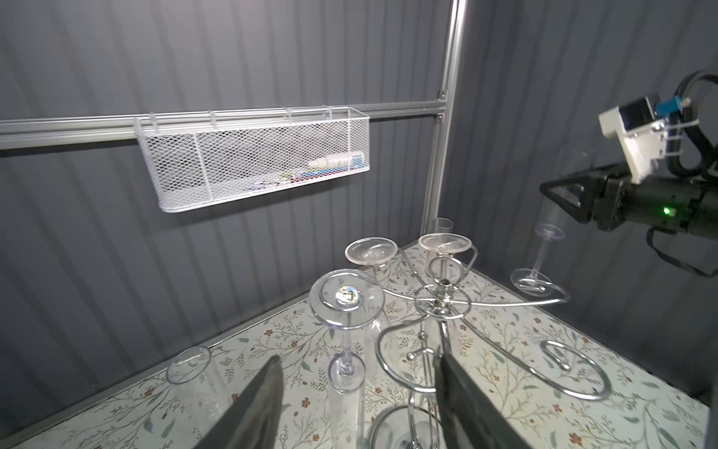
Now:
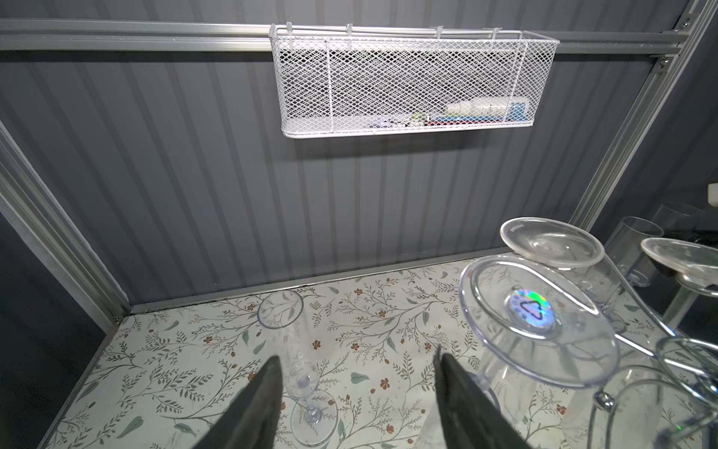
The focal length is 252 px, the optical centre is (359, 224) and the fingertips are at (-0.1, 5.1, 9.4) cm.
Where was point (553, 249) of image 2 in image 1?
[376, 255]
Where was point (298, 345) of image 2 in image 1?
[215, 404]
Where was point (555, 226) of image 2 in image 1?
[377, 240]
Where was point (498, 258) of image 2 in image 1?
[334, 273]
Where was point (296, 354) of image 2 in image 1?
[215, 413]
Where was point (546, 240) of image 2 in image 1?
[372, 250]
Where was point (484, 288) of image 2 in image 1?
[327, 293]
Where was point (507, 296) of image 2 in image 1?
[338, 292]
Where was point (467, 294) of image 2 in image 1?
[318, 298]
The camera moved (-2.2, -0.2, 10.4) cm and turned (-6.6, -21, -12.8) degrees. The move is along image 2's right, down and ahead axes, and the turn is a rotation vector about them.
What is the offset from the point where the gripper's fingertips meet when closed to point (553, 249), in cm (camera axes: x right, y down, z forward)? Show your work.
Match in image 1: (376, 255)
Lens distortion: small
Without the rotation = (376, 255) rotated by (6.6, 21, 12.8) degrees = (469, 241)
Parallax in x = 469 - 553 = -84 px
Pixels from centre = 469 - 359 = 110 px
Depth = (focal length × move right - pixels from centre × move ahead) / parallax = (252 × (-2.2) - 110 × 10.4) / (-84) = (-554.4 - 1144) / (-84) = -1698.4 / (-84) = 20.2 cm
Right of the camera ≈ 15.7 cm
Down from the camera ≈ 1.9 cm
From the fingertips = (right, down, depth) - fingertips = (15.7, 1.9, 20.2) - (-0.1, 5.1, 9.4) = (15.8, -3.2, 10.8) cm
Is that point where the fingertips would close? no
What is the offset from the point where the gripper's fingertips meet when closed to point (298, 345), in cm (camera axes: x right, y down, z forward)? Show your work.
Match in image 1: (215, 404)
Lens distortion: small, but non-square pixels can throw off triangulation
Depth by eye ≈ 26.9 cm
Right of the camera ≈ -6.5 cm
Down from the camera ≈ 12.0 cm
From the fingertips = (right, down, depth) - fingertips = (-6.5, 12.0, 26.9) - (-0.1, 5.1, 9.4) = (-6.4, 6.9, 17.5) cm
Is that point where the fingertips would close? no
